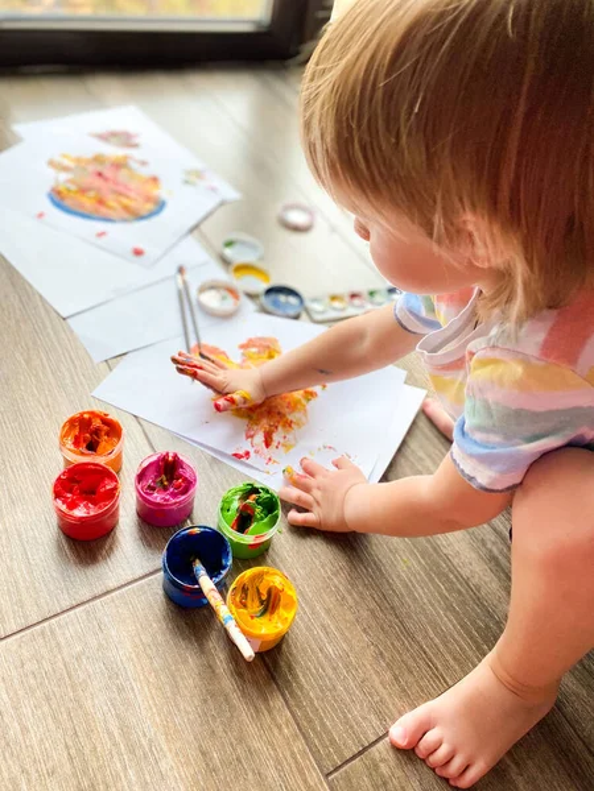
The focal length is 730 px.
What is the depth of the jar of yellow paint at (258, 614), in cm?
73.3
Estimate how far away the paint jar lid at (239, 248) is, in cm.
115.8
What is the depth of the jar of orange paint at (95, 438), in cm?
81.5
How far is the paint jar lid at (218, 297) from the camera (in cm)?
105.9
